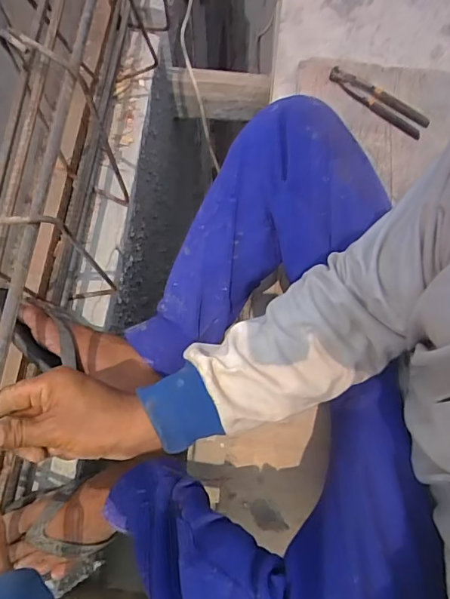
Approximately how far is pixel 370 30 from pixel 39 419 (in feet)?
3.49

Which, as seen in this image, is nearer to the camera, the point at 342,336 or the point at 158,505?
the point at 342,336

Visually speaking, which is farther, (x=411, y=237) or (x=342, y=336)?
(x=342, y=336)

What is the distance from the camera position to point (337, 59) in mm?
996

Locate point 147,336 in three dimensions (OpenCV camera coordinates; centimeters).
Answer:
(-10.4, 4.9, 61.3)

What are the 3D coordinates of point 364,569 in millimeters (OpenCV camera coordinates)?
(105, 203, 343)

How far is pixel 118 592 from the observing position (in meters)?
0.77

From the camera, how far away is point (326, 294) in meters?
0.40

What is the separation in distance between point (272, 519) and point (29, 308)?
0.45m

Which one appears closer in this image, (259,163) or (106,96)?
(259,163)

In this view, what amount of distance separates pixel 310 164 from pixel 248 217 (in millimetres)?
98

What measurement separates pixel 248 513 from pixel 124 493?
0.20m

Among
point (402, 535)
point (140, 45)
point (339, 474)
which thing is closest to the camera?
point (402, 535)

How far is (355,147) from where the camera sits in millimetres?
564

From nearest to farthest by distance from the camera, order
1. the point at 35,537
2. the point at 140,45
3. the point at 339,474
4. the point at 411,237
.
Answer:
the point at 411,237 → the point at 339,474 → the point at 35,537 → the point at 140,45

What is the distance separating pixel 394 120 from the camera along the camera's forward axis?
0.92 metres

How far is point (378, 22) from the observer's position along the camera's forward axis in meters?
1.03

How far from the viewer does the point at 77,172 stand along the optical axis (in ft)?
2.56

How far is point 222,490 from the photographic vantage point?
26.25 inches

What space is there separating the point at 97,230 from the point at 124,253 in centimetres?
5.9

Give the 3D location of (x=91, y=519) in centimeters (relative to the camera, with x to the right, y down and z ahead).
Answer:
(-16.6, 27.5, 57.1)

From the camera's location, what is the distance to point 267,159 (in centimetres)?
56.9

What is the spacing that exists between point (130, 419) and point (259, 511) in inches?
14.61
